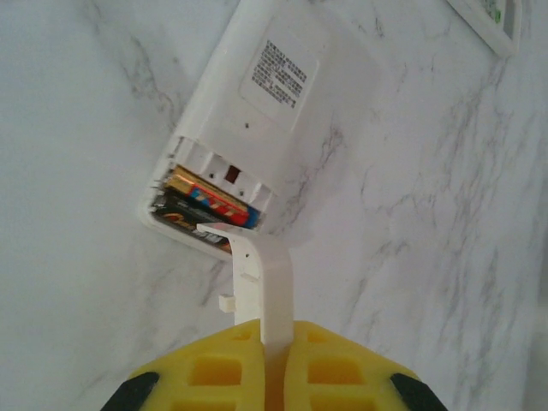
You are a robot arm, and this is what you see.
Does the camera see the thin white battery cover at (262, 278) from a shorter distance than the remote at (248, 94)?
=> yes
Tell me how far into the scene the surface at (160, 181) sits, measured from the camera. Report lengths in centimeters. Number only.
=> 12.7
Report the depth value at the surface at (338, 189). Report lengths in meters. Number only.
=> 0.203
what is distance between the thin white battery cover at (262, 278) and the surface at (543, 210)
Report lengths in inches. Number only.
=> 21.1
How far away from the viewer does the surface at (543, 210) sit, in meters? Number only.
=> 0.459
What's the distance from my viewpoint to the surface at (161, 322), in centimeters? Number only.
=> 13.9
